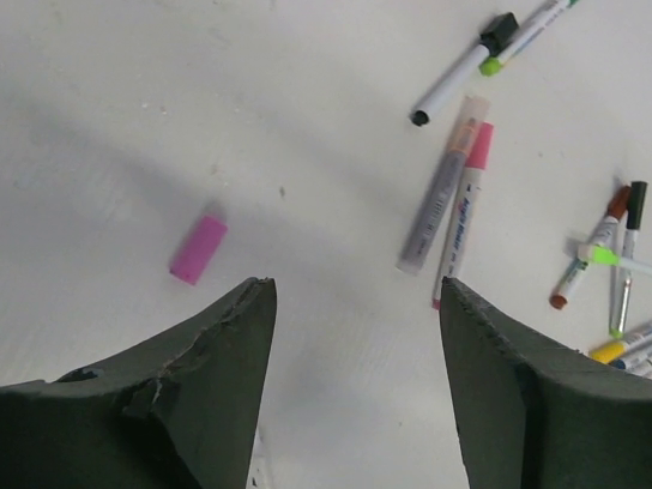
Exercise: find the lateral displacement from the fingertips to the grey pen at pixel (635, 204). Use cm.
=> 23.4 centimetres right
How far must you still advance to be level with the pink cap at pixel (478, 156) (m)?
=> 0.144 metres
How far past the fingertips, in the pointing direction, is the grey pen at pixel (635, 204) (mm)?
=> 189 millimetres
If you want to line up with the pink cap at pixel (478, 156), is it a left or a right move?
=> right
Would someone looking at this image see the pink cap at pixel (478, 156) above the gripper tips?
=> yes
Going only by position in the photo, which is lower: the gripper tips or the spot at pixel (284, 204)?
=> the gripper tips
